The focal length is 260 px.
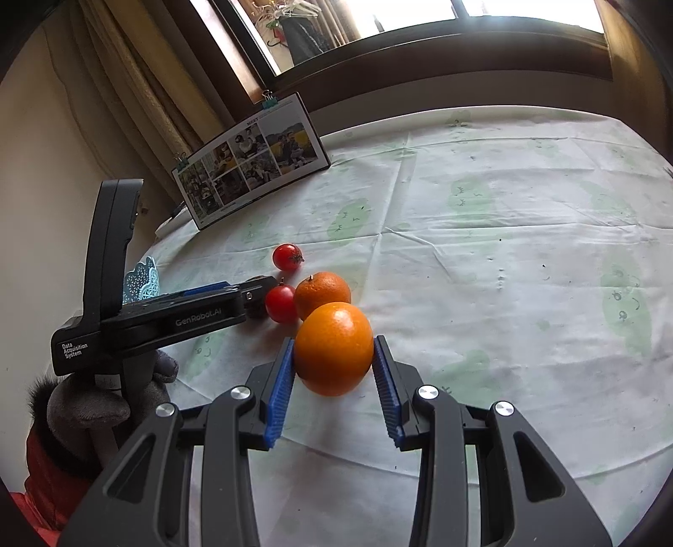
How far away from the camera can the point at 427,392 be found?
7.4cm

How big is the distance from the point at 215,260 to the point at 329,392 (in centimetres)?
29.4

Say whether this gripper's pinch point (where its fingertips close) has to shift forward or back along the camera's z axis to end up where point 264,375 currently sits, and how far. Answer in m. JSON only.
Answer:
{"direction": "back", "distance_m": 0.041}

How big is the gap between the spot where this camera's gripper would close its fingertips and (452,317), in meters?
0.073

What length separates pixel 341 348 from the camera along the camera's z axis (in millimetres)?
102

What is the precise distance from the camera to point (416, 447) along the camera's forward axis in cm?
6.3

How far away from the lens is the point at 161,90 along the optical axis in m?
0.570

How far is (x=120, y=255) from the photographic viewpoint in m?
0.106

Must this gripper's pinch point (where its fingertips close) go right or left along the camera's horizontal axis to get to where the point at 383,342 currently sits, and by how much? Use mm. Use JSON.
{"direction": "right", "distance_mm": 21}

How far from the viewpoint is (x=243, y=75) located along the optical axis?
25.45 inches

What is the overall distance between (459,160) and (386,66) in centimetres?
50.1

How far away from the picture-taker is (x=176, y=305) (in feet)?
0.387

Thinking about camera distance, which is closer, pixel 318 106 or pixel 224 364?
pixel 224 364

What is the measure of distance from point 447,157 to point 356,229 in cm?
15.5

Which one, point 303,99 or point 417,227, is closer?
point 417,227

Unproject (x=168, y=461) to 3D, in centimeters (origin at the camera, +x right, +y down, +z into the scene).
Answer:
(-4.3, 4.8, 4.4)

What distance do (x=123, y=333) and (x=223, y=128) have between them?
0.922 meters

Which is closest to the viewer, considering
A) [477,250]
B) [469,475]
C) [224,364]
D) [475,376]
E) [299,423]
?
[469,475]

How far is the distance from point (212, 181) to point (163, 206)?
0.692 m

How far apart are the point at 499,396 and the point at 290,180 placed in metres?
0.414

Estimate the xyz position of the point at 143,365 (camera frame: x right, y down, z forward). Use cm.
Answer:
(-11.0, 5.0, 11.3)

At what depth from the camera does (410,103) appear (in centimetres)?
56.3

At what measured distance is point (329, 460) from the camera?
0.115 meters

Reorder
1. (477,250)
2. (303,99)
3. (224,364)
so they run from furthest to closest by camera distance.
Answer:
(303,99)
(224,364)
(477,250)

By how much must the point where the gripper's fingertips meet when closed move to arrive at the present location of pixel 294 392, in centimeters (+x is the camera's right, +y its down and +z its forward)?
(-2.7, 3.7, 2.5)

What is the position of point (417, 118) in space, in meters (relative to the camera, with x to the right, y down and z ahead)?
(0.140, -0.269, 0.360)

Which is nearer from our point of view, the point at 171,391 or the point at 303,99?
the point at 171,391
